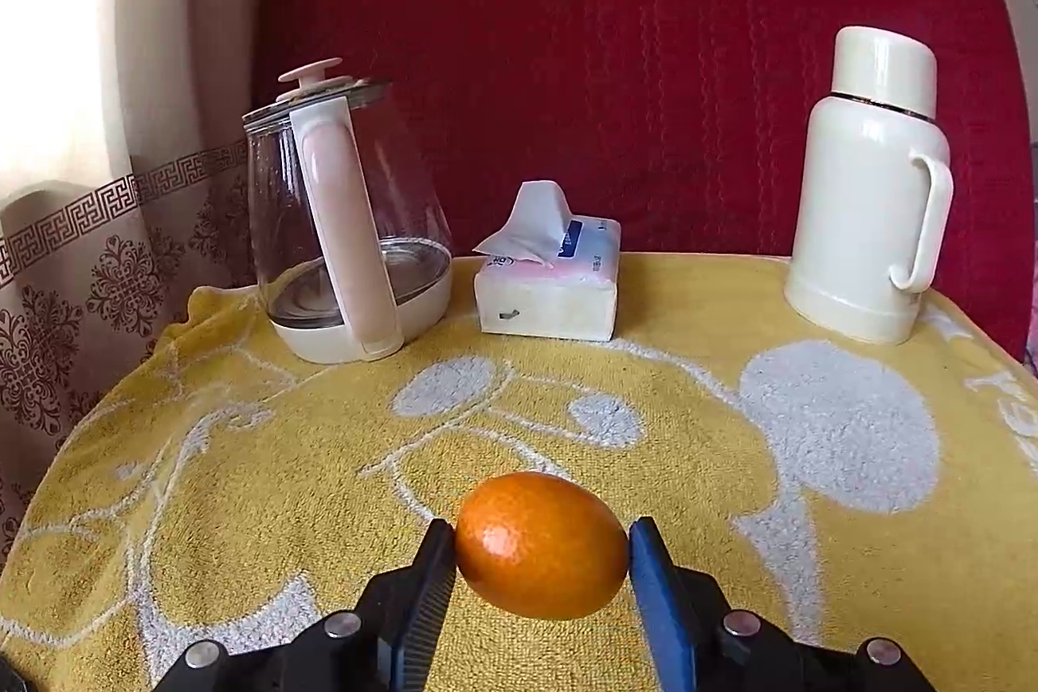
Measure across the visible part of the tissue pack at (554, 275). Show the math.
Real span ≈ 8.9 cm
Edges: (478, 270), (617, 280)
Span in pixels = √((617 - 478)² + (280 - 270)²) = 139 px
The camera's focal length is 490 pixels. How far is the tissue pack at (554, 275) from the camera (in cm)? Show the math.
Depth = focal length × real span / span in pixels = 490 × 8.9 / 139 = 31.4 cm
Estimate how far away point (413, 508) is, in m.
0.212
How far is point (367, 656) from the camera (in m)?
0.073
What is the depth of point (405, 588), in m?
0.090
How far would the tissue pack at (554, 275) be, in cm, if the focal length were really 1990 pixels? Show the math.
Depth = focal length × real span / span in pixels = 1990 × 8.9 / 139 = 127.4 cm
